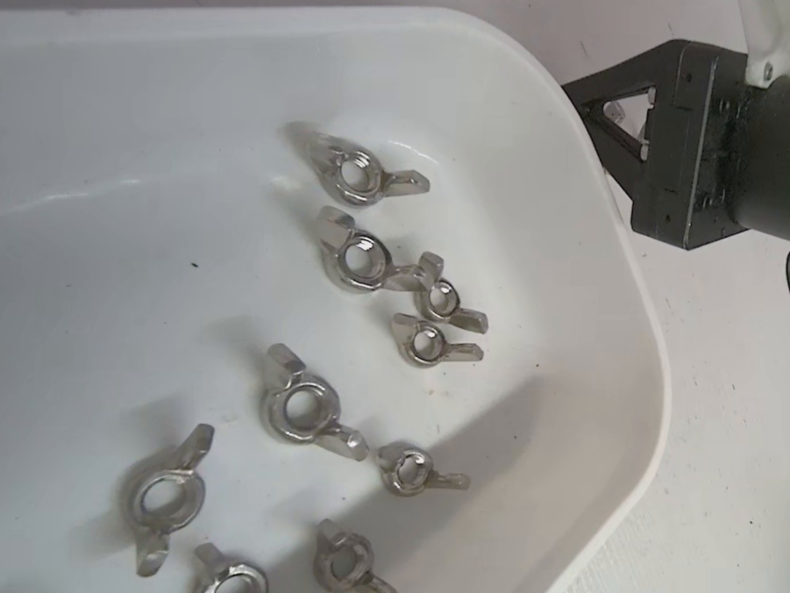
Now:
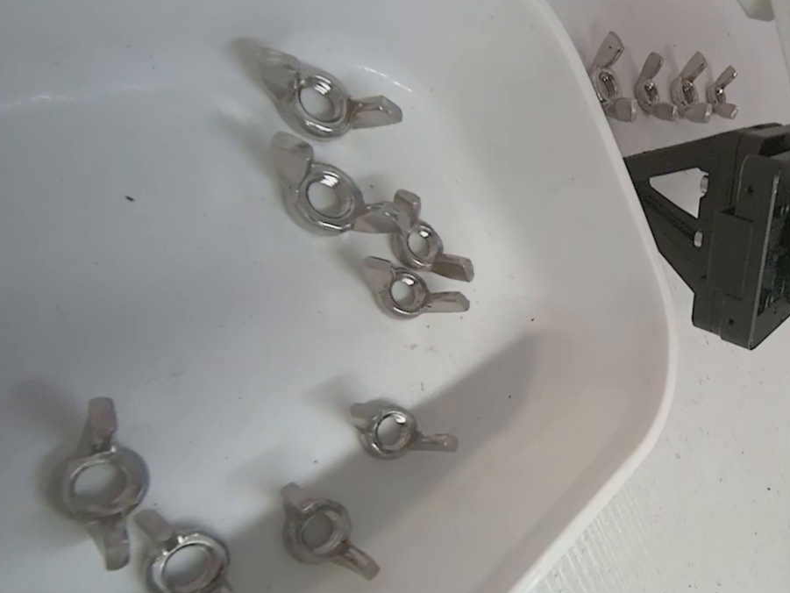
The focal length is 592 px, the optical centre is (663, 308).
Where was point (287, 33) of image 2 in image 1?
[332, 115]
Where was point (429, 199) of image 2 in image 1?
[450, 260]
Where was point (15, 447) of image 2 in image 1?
[94, 487]
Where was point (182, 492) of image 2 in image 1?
[230, 526]
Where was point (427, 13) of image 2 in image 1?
[455, 98]
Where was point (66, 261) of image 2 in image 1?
[141, 322]
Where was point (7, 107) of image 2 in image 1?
[99, 189]
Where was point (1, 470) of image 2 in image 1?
[82, 507]
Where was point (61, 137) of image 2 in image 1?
[141, 213]
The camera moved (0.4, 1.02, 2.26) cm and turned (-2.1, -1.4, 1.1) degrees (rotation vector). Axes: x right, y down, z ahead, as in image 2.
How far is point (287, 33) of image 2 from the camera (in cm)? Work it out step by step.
Same point in image 1: (332, 115)
Lens distortion: small, but non-square pixels can throw off triangulation
Depth ≈ 16.9 cm
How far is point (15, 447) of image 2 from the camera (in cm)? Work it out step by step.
Same point in image 1: (94, 487)
Lens distortion: small, but non-square pixels can throw off triangulation
Depth ≈ 12.6 cm
